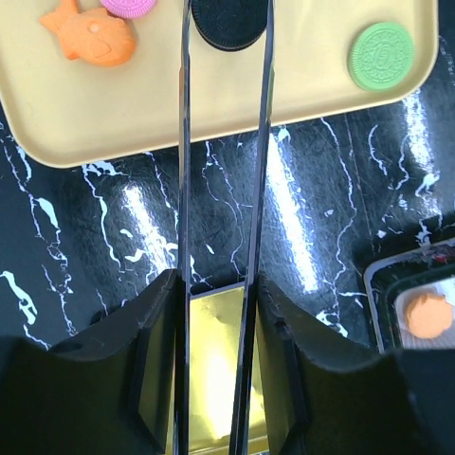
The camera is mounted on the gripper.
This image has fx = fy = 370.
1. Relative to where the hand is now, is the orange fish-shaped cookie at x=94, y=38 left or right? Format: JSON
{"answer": "left"}
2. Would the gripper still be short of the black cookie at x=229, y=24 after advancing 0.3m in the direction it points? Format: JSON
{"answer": false}
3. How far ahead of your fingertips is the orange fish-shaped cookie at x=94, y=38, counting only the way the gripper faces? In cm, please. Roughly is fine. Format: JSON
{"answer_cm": 17}
